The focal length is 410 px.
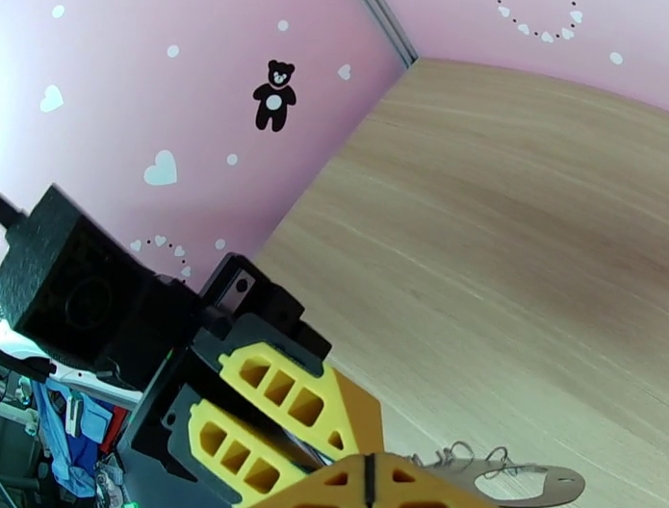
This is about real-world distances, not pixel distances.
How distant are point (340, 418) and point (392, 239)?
513 mm

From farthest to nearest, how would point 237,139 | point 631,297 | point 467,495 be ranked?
point 237,139 → point 631,297 → point 467,495

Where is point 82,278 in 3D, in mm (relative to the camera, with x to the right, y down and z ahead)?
(-80, 7, 108)

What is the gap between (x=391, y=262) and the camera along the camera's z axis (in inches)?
23.41

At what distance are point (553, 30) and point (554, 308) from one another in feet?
1.51

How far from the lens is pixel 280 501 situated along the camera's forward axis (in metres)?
0.07

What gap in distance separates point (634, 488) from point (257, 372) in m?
0.40

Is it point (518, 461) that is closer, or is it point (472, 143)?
point (518, 461)

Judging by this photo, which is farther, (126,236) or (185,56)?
(126,236)

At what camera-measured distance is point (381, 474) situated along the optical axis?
0.08 metres

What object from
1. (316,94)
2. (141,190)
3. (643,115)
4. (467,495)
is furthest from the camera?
(316,94)

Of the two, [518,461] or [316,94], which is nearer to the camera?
[518,461]

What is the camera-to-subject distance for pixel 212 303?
166 mm

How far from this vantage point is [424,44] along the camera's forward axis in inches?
31.88

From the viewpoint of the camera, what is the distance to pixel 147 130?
2.086ft

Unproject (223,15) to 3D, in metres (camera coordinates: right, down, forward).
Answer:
(-0.213, -0.439, 0.625)

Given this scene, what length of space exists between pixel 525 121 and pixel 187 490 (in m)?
0.86

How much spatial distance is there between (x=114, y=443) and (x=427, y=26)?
46.61 inches

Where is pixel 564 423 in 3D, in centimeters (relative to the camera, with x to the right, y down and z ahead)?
(24.3, 18.0, 35.2)

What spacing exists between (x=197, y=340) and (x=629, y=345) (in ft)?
1.41

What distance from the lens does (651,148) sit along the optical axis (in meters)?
0.43

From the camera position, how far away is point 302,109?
796 mm

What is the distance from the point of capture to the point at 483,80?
68.5 centimetres
